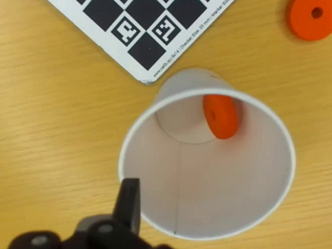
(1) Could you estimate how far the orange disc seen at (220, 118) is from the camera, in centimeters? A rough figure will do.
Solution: 26cm
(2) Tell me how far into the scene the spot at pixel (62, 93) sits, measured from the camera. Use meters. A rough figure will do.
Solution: 0.29m
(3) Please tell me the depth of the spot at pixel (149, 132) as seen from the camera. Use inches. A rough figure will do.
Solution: 10in
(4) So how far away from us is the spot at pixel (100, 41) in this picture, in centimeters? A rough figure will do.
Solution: 26cm
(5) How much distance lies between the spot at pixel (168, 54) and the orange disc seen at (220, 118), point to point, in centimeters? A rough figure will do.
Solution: 6cm
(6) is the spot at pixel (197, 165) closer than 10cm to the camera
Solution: no
